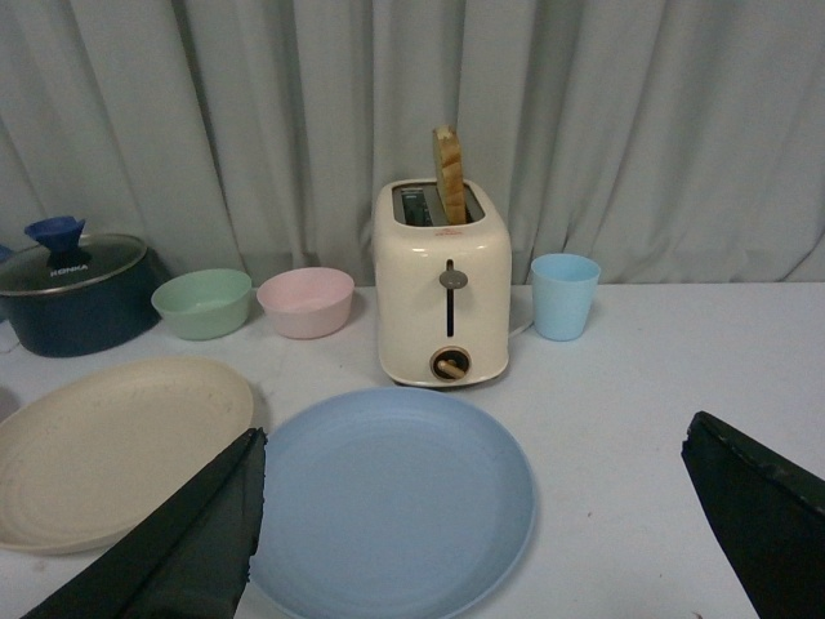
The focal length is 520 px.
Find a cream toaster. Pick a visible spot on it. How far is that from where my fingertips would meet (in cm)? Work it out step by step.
Where the fingertips would meet: pixel (453, 431), depth ≈ 10.0 cm
Cream toaster: pixel (442, 274), depth ≈ 45.1 cm
Ahead = object depth − fingertip depth = 45.1 − 10.0 = 35.1 cm
Right of the fingertips ≈ 1.8 cm
Down from the fingertips ≈ -5.9 cm
Total distance = √(ahead² + right² + down²) = √(35.1² + 1.8² + (-5.9)²) = 35.6 cm
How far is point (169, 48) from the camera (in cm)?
53.7
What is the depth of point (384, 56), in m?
0.53
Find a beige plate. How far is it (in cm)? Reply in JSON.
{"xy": [93, 457], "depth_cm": 44.7}
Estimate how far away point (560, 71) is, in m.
0.56
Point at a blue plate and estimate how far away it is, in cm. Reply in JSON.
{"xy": [400, 495], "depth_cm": 40.2}
